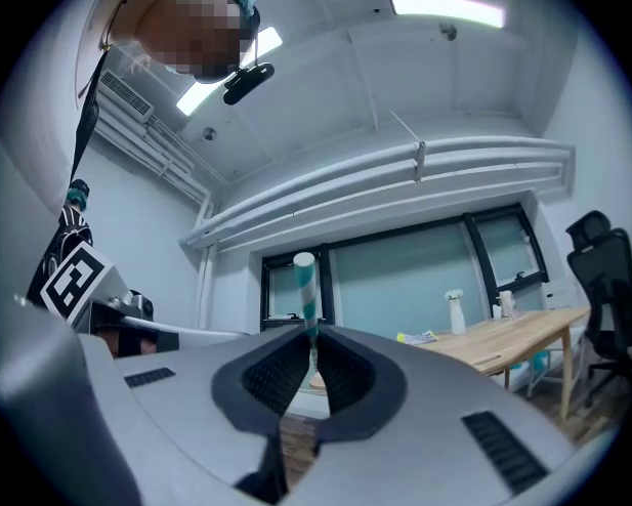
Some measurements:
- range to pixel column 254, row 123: 1.62 m
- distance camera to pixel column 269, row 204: 1.53 m
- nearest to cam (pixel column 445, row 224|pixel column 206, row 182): pixel column 445, row 224
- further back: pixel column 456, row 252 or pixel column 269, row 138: pixel column 269, row 138
